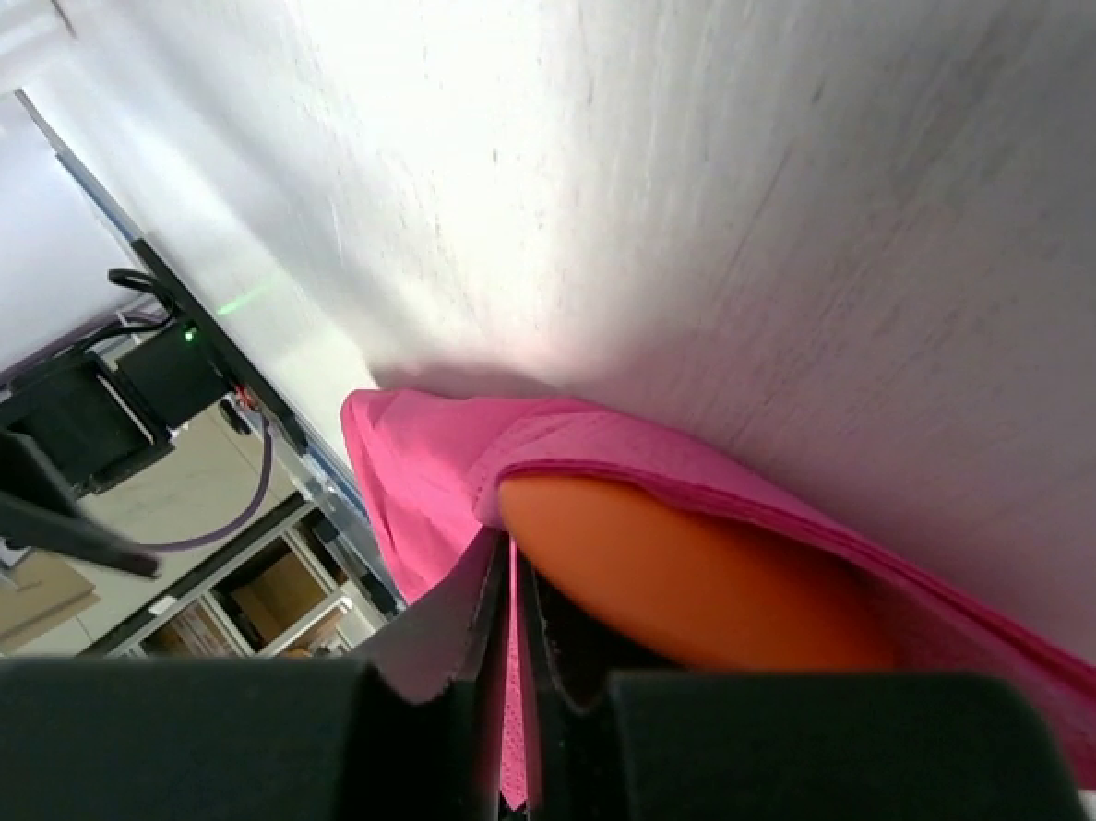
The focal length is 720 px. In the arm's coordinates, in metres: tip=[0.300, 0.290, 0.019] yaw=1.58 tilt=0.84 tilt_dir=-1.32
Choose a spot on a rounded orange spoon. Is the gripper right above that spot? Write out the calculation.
Rounded orange spoon: pixel (702, 598)
Where the gripper would land: (553, 483)
Error right in the image: about 0.041 m
Error up in the image: about 0.061 m (measured parallel to the ground, though from here the point appears below the landing spot)
Image right, in the arm's axes = (cos(yaw), sin(yaw)) = (cos(1.58), sin(1.58)) = (-0.009, 1.000)
Image up, in the arm's axes = (-sin(yaw), cos(yaw)) = (-1.000, -0.009)
Move = error right * image right + error up * image up = 0.041 * (-0.009, 1.000) + 0.061 * (-1.000, -0.009) = (-0.061, 0.040) m
New position = tip + move = (0.300, 0.290) + (-0.061, 0.040) = (0.239, 0.330) m
Length of the move = sqrt((-0.061)^2 + 0.040^2) = 0.073 m
Lined up (within 0.02 m)? 0.073 >= 0.02, so no
